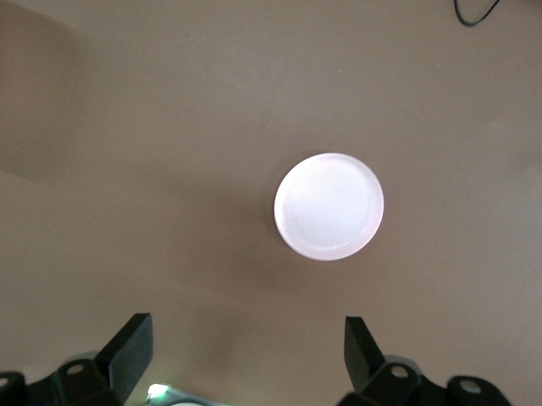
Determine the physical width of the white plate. 0.185 m
